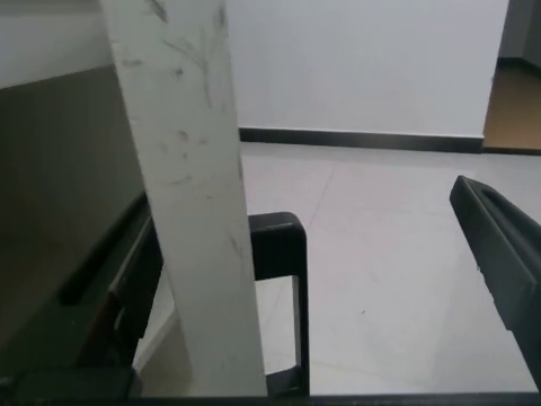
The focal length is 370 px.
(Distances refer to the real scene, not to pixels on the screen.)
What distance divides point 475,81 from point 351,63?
0.514 meters

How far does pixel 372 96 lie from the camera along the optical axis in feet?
5.030

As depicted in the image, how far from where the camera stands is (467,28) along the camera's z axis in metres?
1.392

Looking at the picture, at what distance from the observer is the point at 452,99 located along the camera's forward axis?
1.508 m

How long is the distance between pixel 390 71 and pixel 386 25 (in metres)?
0.182

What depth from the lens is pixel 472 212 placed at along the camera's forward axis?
10.9 centimetres

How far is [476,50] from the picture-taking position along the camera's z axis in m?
1.416

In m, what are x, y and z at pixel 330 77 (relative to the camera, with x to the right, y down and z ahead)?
(0.240, -0.503, 1.477)

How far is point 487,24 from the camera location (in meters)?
1.375

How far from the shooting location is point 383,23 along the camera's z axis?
1.378 m

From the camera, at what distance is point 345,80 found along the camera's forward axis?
1493mm

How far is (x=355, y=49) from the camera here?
1.438 metres

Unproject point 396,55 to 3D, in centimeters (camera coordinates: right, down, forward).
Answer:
(50.3, -59.1, 146.6)

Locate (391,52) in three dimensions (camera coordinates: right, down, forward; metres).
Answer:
(0.484, -0.602, 1.462)
